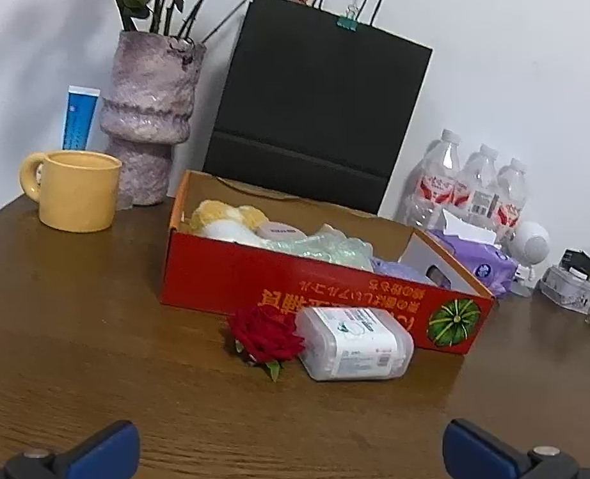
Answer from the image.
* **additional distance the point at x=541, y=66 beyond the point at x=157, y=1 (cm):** 21
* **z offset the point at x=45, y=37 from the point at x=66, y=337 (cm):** 33
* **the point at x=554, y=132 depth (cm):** 79
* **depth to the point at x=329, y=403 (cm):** 34
